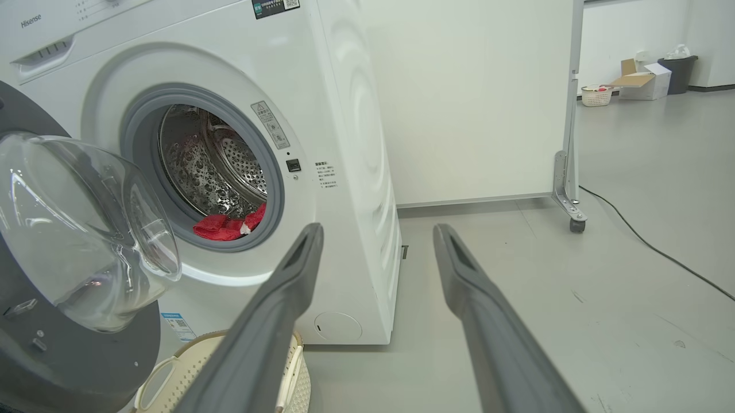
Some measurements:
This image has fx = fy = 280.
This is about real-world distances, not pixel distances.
The straight-line distance between the spot at pixel (524, 205) and the spot at pixel (663, 70) is 216.9 centimeters.
A string stretched from the spot at pixel (542, 141) to the spot at pixel (90, 125) would measure 112.2 centimeters.
The spot at pixel (279, 295) has a depth from the camera of 8.0 centimeters.
